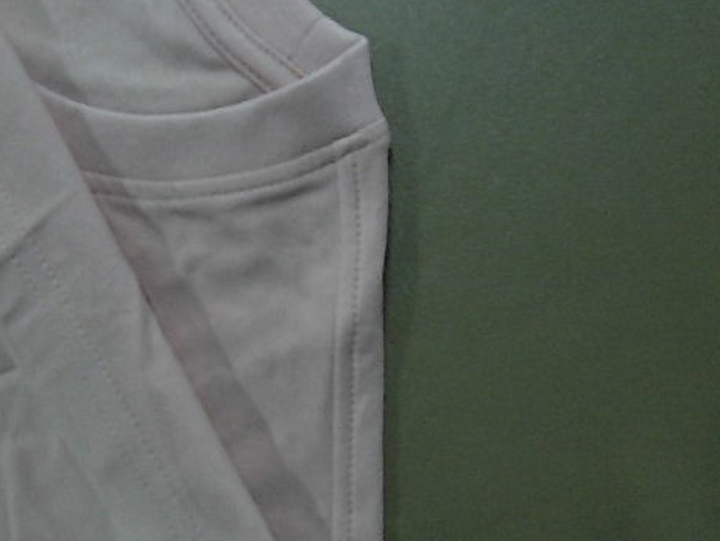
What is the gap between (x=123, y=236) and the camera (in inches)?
6.86

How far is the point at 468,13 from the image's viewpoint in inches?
6.68

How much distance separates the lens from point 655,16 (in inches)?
6.59

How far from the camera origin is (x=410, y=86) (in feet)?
0.560

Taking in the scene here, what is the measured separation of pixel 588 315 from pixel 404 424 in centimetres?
5.0

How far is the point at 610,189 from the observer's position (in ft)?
0.553

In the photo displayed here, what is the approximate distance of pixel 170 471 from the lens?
0.565 feet

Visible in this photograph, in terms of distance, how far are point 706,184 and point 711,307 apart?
2.8 centimetres

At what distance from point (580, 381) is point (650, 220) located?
41mm

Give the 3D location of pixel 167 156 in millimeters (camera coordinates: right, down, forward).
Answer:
(-47, -28, 172)

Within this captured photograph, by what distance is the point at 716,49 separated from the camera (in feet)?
0.547

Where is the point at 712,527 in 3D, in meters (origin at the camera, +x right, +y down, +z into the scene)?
(0.080, 0.058, 0.168)

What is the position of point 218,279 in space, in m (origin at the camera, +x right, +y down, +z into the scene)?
(-0.034, 0.002, 0.173)

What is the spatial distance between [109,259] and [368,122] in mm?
69

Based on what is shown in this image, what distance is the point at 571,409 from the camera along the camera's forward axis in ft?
0.557

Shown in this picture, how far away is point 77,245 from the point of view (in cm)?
17.0

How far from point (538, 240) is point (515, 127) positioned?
0.090 ft

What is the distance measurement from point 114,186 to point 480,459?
0.109 m
